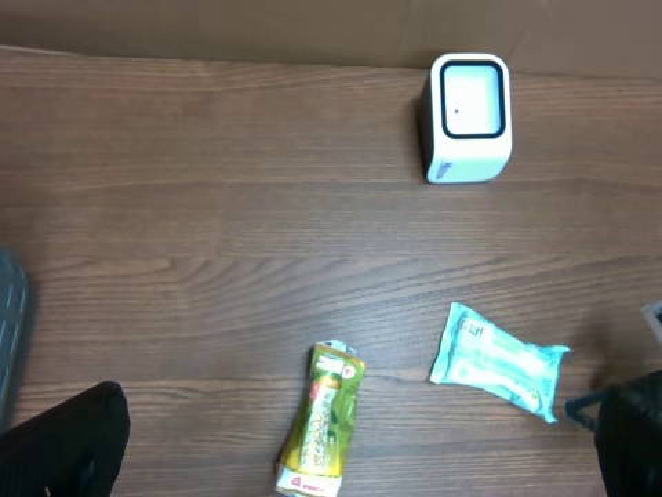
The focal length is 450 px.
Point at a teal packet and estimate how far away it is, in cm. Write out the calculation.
Location: (486, 359)
Edges: (442, 341), (558, 381)
Span in the image = √((558 − 442)² + (381 − 341)²) = 123 px
Physical span ≈ 12.9 cm
Depth = focal length × physical span ÷ span in the image = 450 × 12.9 ÷ 123 = 47.2 cm
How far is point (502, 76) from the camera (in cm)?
48.5
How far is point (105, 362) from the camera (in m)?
0.433
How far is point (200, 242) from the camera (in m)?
0.479
